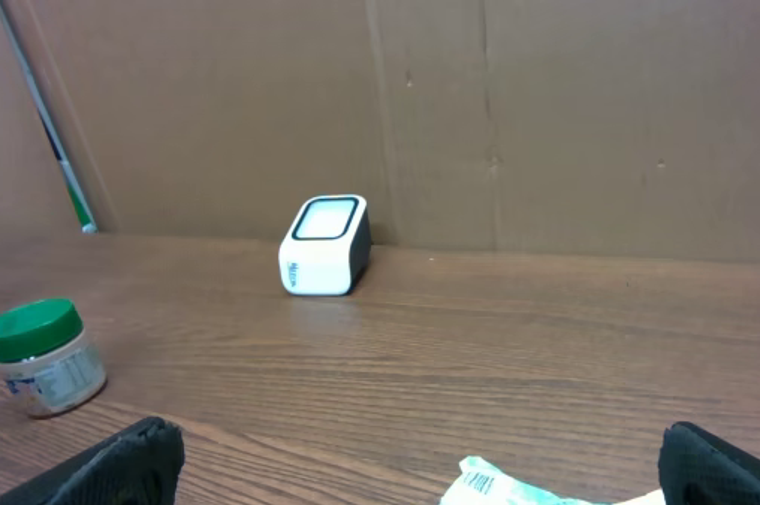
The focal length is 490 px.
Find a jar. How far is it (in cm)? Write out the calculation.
Pixel: (42, 353)
Edge pixels: (19, 306), (70, 408)
Apparent size = sqrt((70 - 19)^2 + (408 - 306)^2) = 114 px
Real size: about 10.0 cm
Depth = focal length * real size / apparent size = 490 * 10.0 / 114 = 43.0 cm
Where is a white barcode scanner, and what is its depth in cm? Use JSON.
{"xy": [325, 247], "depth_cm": 56.3}
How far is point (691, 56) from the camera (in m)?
0.490
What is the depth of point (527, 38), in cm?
53.7
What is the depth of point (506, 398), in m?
0.387
